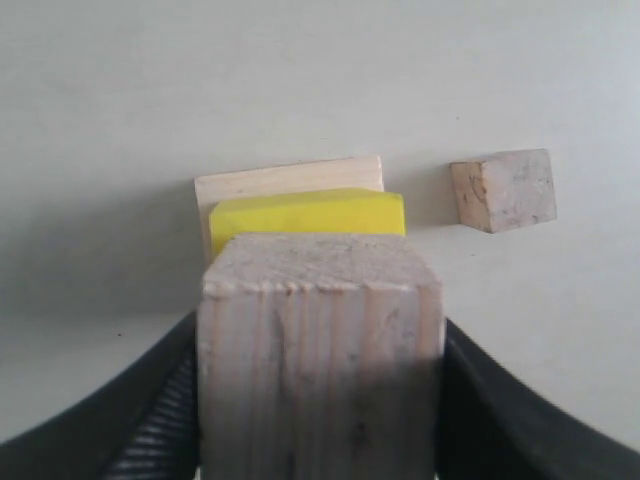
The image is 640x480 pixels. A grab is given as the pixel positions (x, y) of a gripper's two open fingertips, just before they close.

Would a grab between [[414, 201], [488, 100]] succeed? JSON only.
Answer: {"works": false, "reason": "slips"}

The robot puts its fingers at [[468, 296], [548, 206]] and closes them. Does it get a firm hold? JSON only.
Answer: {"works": false, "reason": "slips"}

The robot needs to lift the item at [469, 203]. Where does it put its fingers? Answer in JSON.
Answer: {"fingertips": [[457, 254], [530, 124]]}

